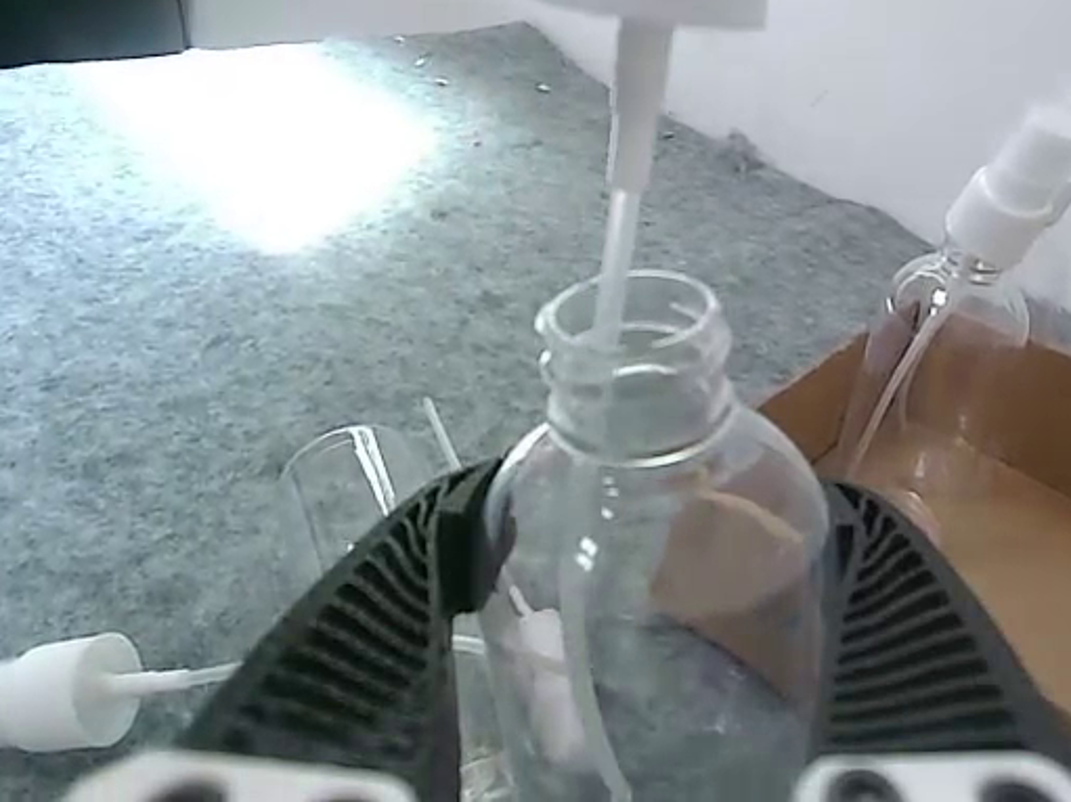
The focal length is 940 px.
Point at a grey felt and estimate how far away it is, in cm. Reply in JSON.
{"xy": [160, 363], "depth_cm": 34.0}
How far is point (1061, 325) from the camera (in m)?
0.508
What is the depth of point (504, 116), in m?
0.587
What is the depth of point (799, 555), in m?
0.110
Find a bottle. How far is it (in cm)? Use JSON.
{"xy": [659, 520], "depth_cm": 10.9}
